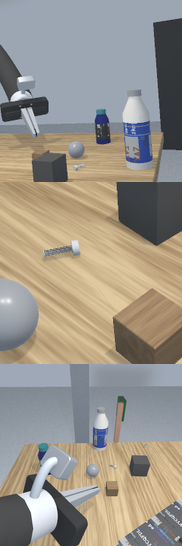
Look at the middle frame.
* **the ball at 1,314 or the bolt at 64,249 nearer camera:** the ball
* **the cube at 152,331 z-depth:** 20.6 centimeters
* **the surface at 170,275 observed depth:** 28.1 centimeters
